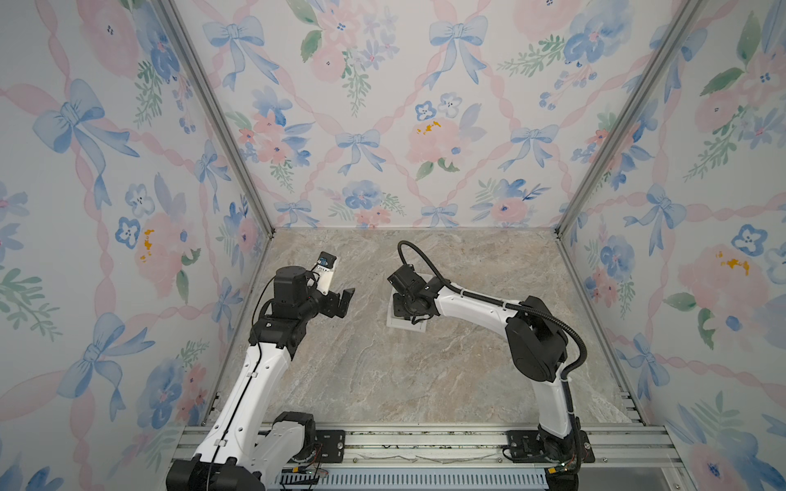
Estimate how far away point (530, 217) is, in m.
1.221
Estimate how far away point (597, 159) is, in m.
0.999
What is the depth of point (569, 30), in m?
0.750
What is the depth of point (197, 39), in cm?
76.0
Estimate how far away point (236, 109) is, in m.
0.896
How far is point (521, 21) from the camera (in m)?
0.744
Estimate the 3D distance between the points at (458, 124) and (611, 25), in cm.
41.3
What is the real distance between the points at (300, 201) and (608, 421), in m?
1.183
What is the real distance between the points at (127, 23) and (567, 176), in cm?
124.1
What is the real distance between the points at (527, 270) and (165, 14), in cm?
122.9
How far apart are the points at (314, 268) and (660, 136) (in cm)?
94.3
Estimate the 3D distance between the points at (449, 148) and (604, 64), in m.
0.445
